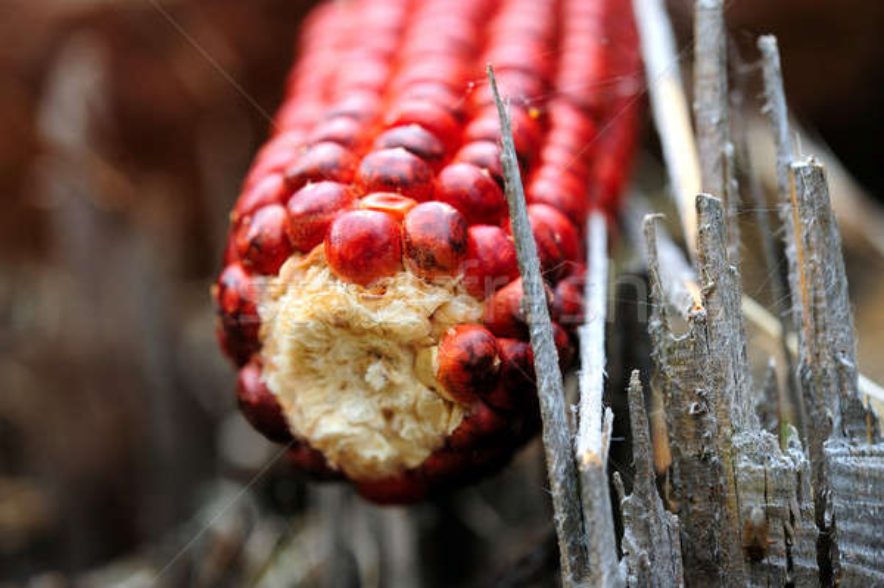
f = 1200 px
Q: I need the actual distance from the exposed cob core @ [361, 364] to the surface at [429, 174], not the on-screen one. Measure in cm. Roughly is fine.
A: 2
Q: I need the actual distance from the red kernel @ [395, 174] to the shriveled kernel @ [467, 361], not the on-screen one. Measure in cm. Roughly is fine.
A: 2
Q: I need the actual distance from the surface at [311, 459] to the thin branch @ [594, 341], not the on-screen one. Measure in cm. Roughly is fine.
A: 3
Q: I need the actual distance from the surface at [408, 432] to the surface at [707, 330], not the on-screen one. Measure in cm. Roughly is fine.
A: 3
